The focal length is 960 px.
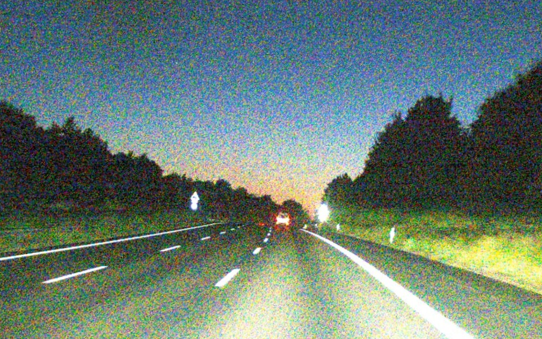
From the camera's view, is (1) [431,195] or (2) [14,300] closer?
(2) [14,300]

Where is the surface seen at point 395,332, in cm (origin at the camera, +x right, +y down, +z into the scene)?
(166, 207, 1258)

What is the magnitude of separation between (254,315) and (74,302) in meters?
3.61

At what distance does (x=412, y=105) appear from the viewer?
3118 inches

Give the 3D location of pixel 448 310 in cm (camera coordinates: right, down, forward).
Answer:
(296, 225, 1584)

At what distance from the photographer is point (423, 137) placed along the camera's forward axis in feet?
255

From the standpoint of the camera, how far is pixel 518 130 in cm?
4551

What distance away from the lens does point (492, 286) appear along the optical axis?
21158 millimetres

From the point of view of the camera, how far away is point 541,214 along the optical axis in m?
34.7

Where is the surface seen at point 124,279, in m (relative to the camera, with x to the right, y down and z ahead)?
(-3.39, 2.45, 22.46)

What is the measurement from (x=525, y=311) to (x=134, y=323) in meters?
6.42

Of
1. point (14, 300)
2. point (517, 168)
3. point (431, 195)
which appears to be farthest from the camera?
point (431, 195)

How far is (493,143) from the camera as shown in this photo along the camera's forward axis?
45.8 m

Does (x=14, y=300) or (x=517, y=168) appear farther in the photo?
(x=517, y=168)

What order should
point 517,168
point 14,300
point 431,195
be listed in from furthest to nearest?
1. point 431,195
2. point 517,168
3. point 14,300

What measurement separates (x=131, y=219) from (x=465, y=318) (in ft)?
183

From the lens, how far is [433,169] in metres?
77.5

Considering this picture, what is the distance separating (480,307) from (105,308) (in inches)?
248

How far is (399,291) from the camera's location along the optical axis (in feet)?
63.9

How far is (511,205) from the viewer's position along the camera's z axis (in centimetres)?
4369

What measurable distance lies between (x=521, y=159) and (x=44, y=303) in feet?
105

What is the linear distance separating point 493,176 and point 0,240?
2255 cm
